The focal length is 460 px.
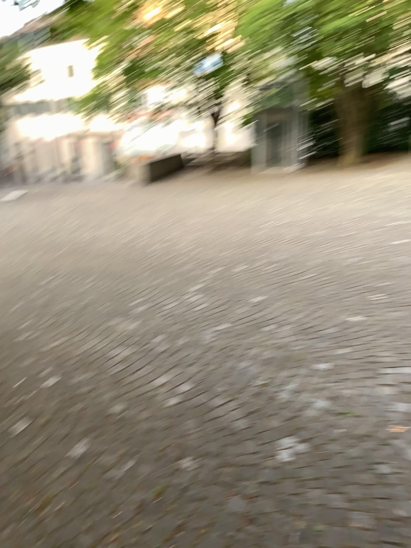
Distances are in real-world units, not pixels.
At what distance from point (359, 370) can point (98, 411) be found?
5.70ft

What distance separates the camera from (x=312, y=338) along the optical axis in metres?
3.61

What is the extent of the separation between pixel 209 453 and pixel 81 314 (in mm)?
2604

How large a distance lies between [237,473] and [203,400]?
69 centimetres

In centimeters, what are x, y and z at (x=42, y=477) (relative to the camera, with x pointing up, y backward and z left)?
(-109, -243, 87)

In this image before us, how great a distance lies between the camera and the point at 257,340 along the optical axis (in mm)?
3689

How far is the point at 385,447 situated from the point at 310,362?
0.96m

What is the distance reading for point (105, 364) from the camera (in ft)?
11.6

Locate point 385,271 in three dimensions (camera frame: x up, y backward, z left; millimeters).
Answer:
(6, -4953, -1944)

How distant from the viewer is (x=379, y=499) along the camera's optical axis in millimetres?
2047

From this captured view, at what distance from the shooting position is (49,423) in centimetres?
287

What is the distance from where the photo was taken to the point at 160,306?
15.4 ft

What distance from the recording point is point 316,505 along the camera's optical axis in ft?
6.72

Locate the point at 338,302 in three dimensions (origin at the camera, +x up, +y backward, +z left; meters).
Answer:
(-0.28, -4.30, -1.24)

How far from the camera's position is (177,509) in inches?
82.9

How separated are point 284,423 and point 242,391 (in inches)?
17.2

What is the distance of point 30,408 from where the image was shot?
306 cm

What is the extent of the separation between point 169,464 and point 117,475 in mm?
269
